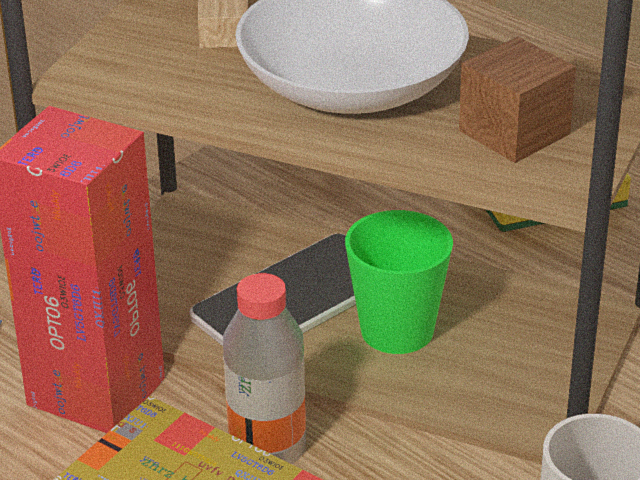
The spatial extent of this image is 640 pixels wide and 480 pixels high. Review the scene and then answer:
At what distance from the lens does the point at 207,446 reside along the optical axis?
110.9 cm

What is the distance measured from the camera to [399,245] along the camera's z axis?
48.54 inches

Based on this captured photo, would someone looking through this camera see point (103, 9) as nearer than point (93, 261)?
No

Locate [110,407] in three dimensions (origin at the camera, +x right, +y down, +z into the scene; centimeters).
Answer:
(-13.9, 11.1, 114.9)

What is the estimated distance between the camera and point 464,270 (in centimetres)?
129.7

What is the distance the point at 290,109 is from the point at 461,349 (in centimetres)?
22.7

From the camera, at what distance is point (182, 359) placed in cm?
122.2

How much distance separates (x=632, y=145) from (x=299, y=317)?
288mm

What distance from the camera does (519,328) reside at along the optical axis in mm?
1241

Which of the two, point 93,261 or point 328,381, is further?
point 328,381

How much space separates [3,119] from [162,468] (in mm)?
1595

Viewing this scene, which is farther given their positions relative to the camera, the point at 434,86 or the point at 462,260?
the point at 462,260

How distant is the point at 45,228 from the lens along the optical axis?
1.081m

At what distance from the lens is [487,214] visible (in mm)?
1366

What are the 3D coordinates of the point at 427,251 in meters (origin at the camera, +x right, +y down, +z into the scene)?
(0.076, 0.008, 1.225)

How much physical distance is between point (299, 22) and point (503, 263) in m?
0.266

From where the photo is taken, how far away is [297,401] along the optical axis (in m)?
1.115
